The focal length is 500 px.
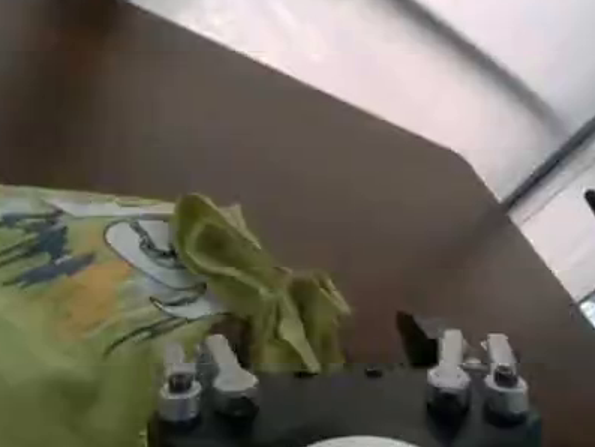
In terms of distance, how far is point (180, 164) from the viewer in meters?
0.395

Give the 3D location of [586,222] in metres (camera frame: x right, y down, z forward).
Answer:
(1.007, -0.003, 1.690)

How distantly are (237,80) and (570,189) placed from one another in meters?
1.309

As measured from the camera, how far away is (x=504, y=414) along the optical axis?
0.420 feet

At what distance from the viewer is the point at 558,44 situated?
1091mm

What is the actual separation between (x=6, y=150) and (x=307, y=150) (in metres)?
0.313

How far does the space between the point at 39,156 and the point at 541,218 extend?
61.65 inches

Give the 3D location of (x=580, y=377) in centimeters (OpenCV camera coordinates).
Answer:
(32.4, 17.6, 55.8)

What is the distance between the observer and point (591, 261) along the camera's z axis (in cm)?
193.7

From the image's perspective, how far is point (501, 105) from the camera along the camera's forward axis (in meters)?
1.180

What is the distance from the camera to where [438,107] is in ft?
3.655

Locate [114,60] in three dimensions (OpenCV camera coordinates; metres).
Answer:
(-0.164, -0.146, 0.444)

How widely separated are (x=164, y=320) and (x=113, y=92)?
24.6cm

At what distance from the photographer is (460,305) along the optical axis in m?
0.509

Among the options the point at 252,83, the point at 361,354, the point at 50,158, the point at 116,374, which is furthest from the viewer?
the point at 252,83

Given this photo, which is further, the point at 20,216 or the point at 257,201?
the point at 257,201

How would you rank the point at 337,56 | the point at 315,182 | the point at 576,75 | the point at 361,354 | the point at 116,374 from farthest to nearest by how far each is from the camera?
the point at 576,75
the point at 337,56
the point at 315,182
the point at 361,354
the point at 116,374

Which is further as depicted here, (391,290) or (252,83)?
(252,83)

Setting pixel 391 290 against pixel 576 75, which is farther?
pixel 576 75

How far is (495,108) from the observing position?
46.49 inches

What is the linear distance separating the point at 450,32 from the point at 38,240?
936mm

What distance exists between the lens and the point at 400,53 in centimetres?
96.9

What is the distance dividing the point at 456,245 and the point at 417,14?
1.698ft
